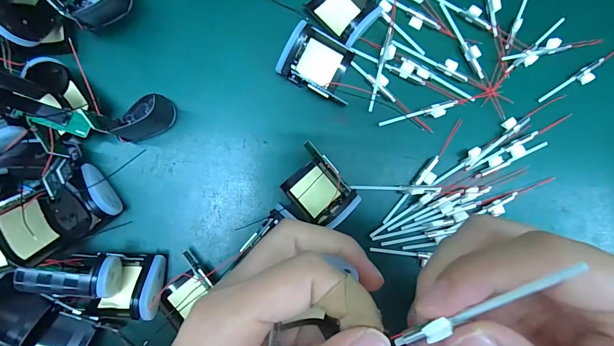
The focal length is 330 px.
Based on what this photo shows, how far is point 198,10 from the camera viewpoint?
0.734 feet

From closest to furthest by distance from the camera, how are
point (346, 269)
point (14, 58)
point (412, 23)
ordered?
point (346, 269), point (14, 58), point (412, 23)

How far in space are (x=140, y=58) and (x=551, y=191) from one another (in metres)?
0.303

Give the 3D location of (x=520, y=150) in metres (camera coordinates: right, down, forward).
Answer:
(0.153, -0.016, 0.239)

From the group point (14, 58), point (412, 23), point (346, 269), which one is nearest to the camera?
point (346, 269)

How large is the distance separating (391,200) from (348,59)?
101 millimetres

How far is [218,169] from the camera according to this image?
0.222m

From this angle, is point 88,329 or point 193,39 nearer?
point 88,329

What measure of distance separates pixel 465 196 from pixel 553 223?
0.072 meters

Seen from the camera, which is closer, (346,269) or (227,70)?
(346,269)

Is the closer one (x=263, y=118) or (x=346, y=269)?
(x=346, y=269)

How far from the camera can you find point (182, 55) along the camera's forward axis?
221 mm

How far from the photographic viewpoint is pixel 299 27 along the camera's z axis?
208 millimetres

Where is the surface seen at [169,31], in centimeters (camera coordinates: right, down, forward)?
(-9.1, -9.4, 22.1)

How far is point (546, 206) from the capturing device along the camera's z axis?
0.797ft

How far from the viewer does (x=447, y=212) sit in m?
0.231

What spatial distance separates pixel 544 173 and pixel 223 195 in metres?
0.232

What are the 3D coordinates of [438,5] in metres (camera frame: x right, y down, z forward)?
(0.093, -0.118, 0.236)

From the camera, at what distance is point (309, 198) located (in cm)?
22.2

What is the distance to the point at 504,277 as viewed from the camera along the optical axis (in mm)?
99

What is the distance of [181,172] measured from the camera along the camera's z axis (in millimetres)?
218

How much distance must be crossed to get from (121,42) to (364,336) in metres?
0.223

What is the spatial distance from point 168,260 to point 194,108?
9.9 cm
